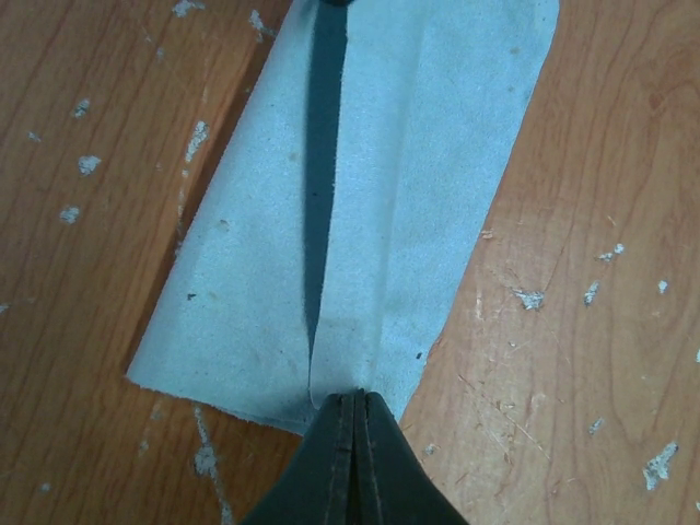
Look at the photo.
(1) From the camera's point of view, which is nearer: the spot at pixel column 142, row 392 or the spot at pixel column 658, row 69?
Solution: spot at pixel column 142, row 392
(2) Work out how far the cloth located at column 405, row 164 is from the spot at pixel column 660, row 224. Report lengths in cm. No need to be exact.
Solution: 7
(3) Where along the depth axis is the cloth located at column 405, row 164, counting from the camera? Report lengths in cm. No need to be exact.
Solution: 10
(4) Check whether the distance from the camera to the spot at pixel column 505, row 94 is below 30 cm. Return a boolean.
Solution: true
(5) How far does the spot at pixel column 142, row 392 sit from the spot at pixel column 505, row 94? Report lengths in cm. No need to be exact.
Solution: 11
(6) distance from camera to the spot at pixel column 660, row 224? Report lengths in cm. No need to be exact.
Solution: 12
(7) I need the actual distance from the spot at pixel column 557, row 473 to the spot at pixel column 417, row 131, not the on-screen one. Report lengths in cm. No need to be exact.
Solution: 9
(8) Guess how far the spot at pixel column 417, row 131 is from the lens. Report lengths in cm. No need to be exact.
Solution: 10
